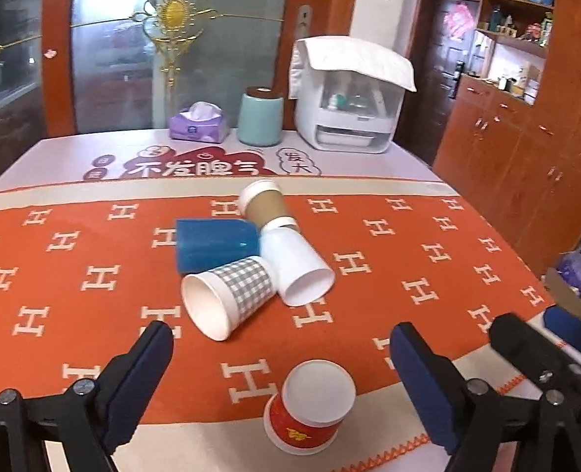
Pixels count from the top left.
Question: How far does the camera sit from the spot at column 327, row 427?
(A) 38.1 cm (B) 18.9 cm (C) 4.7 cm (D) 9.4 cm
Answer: B

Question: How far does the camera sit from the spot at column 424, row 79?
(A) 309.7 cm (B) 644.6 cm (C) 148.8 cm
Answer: A

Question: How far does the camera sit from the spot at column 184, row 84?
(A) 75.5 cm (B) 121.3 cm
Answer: A

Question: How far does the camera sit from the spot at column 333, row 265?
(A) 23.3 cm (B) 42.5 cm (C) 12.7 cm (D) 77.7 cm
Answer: B

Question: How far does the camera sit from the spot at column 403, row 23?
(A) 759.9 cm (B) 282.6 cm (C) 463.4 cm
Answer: B

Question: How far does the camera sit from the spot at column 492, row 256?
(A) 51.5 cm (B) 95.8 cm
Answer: A

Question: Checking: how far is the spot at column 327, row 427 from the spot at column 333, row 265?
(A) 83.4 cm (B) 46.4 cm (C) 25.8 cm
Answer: C

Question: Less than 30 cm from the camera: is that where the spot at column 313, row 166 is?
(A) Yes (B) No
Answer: B

